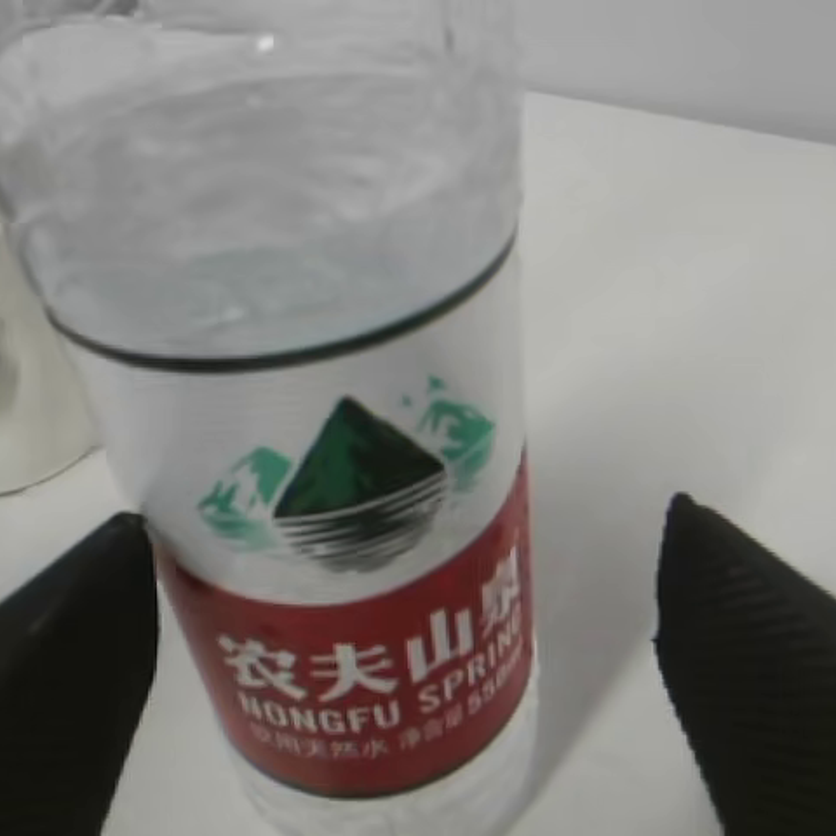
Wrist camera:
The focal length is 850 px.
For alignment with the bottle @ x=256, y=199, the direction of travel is left.
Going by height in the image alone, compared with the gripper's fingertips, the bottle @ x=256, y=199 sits higher.
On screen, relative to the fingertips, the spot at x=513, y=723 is lower.
